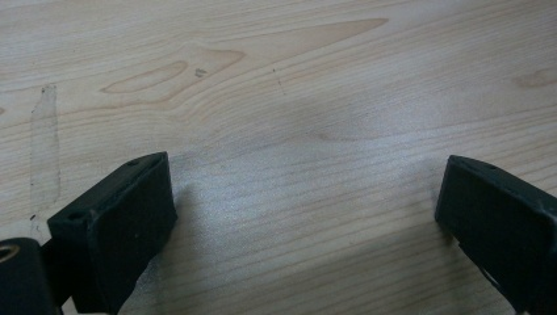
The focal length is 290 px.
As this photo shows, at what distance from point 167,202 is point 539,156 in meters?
0.165

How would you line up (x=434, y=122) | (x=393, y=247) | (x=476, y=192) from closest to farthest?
(x=476, y=192) < (x=393, y=247) < (x=434, y=122)

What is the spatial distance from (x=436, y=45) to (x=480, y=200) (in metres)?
0.114

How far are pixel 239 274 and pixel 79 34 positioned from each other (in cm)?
16.0

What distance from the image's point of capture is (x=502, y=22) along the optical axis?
0.167 m

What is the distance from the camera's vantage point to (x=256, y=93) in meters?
0.146

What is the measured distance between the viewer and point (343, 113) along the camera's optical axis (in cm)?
14.2

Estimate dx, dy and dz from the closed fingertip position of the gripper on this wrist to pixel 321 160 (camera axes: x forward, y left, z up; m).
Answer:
(0.019, -0.010, 0.006)

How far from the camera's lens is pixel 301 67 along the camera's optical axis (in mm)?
153

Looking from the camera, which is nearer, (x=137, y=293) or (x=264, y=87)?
(x=137, y=293)

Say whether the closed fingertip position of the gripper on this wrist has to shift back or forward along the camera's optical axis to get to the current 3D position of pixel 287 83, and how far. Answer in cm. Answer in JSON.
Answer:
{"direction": "forward", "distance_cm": 3.5}

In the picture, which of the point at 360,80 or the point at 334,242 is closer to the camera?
the point at 334,242

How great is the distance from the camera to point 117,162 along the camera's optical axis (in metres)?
0.132

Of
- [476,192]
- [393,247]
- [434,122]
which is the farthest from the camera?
[434,122]

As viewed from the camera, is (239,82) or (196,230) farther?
(239,82)

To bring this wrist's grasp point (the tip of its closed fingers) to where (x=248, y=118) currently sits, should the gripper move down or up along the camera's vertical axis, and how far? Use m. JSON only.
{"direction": "up", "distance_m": 0.027}

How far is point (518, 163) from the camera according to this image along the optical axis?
133 millimetres

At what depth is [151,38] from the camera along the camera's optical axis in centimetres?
16.1

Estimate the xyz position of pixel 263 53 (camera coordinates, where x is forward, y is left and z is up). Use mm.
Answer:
(157, 8, 58)

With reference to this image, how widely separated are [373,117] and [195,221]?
0.097 m

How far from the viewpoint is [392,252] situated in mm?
117

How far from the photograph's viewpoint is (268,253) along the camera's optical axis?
0.117 metres

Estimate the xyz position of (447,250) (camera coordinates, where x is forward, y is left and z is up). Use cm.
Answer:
(11.8, -7.0, -3.9)

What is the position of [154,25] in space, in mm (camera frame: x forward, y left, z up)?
(165, 72, 77)

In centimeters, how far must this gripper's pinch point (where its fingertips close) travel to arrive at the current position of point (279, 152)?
2.4

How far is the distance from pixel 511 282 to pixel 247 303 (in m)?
0.085
